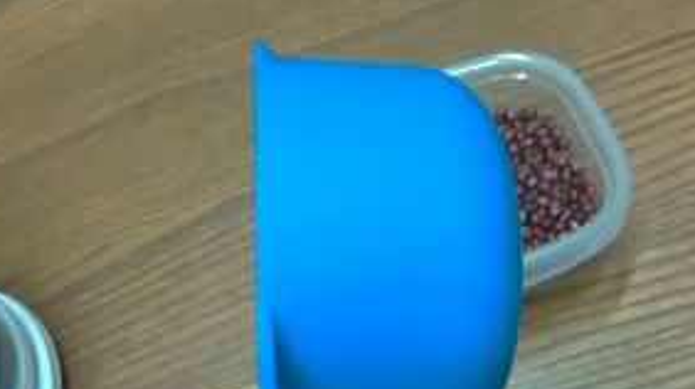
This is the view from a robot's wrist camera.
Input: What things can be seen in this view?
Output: Blue cup-like object, clear container of reddish-brown beads or beans, part of a round object, wooden surface
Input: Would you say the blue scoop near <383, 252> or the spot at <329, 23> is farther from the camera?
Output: spot at <329, 23>
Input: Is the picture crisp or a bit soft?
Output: A bit soft and blurry
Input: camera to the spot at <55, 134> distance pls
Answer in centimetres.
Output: 53.9
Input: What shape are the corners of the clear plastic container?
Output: The container's visible corners are rounded.
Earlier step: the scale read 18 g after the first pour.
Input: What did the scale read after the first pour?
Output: The scale read 18 g after the first pour.
